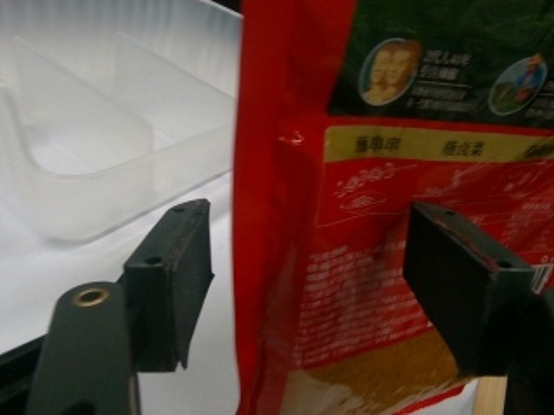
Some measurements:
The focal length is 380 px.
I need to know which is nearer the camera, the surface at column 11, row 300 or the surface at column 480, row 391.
The surface at column 11, row 300.
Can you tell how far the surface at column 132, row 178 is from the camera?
About 19.9 cm.
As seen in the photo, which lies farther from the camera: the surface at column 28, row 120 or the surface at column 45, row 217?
The surface at column 28, row 120.
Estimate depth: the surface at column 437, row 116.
About 9.5 cm.
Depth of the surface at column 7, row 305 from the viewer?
About 16.6 cm.
